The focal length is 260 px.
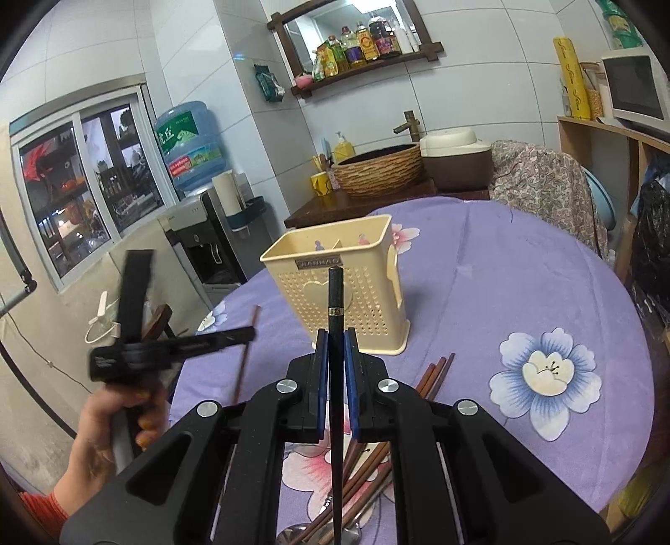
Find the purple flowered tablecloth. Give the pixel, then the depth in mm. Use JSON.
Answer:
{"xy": [503, 285], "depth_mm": 324}

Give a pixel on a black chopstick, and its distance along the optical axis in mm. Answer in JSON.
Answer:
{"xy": [335, 302], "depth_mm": 127}

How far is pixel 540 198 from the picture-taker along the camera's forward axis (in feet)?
1.867

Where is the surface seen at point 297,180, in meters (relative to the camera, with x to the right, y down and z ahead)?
(-0.176, -0.424, 1.153)

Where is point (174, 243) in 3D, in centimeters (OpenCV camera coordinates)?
(-77.1, -13.2, 106.4)

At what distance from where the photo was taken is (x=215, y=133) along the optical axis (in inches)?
37.42

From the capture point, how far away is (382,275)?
0.242 m

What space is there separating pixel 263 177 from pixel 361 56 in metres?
0.720

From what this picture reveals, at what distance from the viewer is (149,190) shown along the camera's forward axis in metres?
1.005

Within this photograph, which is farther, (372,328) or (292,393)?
(372,328)

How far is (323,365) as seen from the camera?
88 mm

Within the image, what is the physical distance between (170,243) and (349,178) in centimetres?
88.0

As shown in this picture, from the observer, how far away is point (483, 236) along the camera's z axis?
44.2cm

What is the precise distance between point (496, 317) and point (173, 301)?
1.246 meters

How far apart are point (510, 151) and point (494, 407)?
2.752ft

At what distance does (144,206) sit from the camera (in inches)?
38.72

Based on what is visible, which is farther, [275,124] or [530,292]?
[275,124]

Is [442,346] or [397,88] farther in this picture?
[397,88]

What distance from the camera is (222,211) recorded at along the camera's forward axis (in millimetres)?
942
